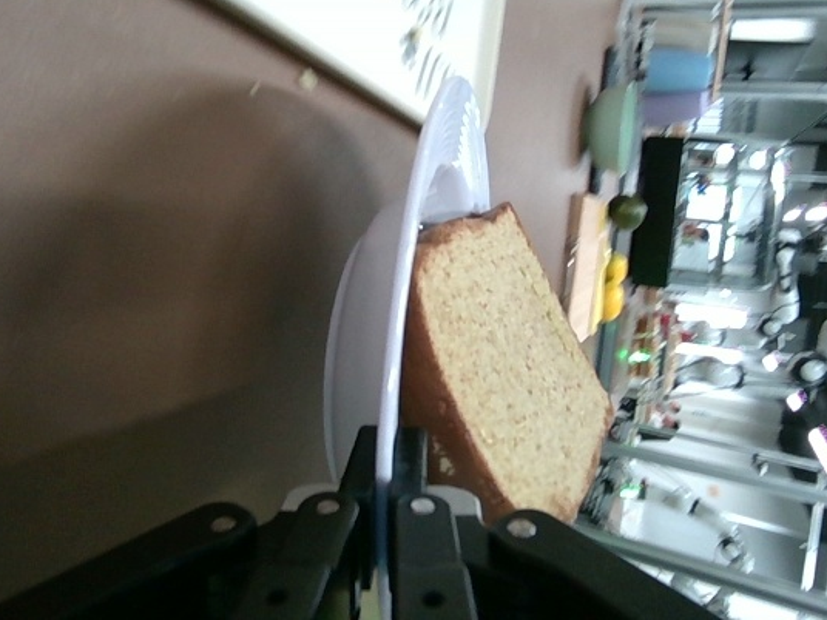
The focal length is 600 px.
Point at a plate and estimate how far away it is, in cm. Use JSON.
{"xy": [448, 181], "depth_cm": 24.4}
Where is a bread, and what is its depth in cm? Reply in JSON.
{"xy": [503, 389], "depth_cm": 19.9}
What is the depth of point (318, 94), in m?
0.25
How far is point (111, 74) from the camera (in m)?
0.16
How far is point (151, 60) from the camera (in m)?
0.17
